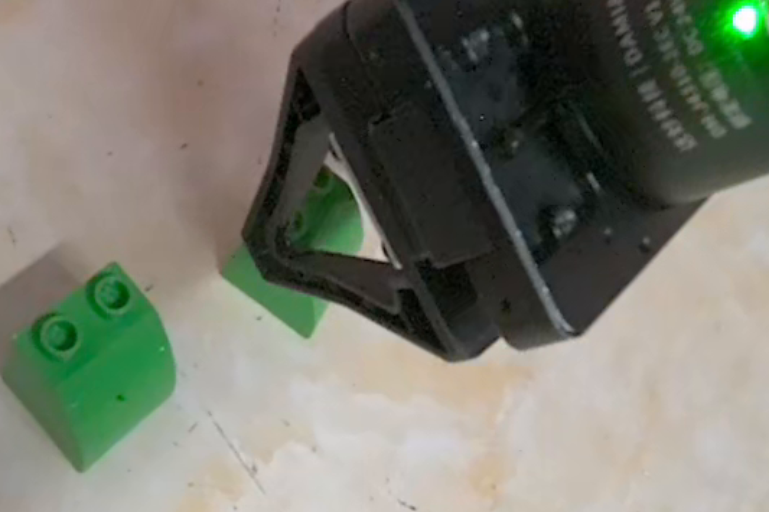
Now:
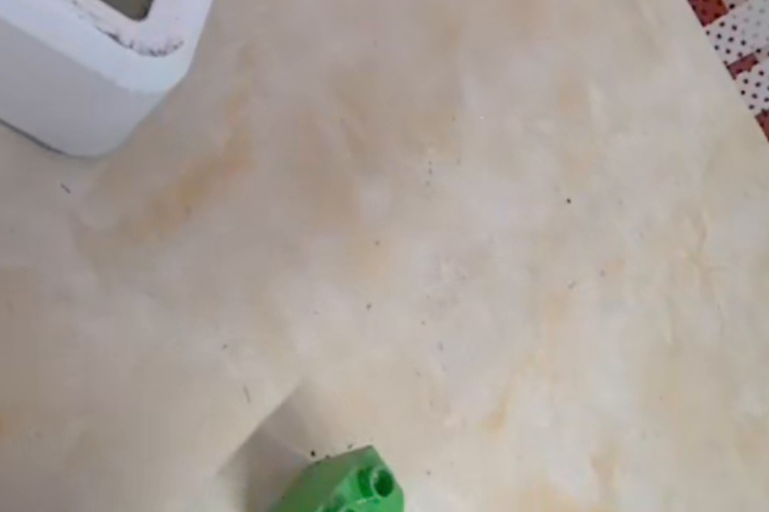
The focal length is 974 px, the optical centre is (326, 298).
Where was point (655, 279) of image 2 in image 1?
hidden
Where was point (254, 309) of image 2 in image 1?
[27, 149]
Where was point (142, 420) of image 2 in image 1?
out of view
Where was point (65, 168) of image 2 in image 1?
out of view
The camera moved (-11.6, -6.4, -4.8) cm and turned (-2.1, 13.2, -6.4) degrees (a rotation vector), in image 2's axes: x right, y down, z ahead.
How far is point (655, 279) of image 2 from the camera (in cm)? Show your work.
In image 1: hidden, so can't triangulate
Estimated depth ≈ 42.8 cm
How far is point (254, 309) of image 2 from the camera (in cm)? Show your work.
In image 1: (27, 149)
Lens distortion: small, but non-square pixels can throw off triangulation
Estimated depth ≈ 29.3 cm
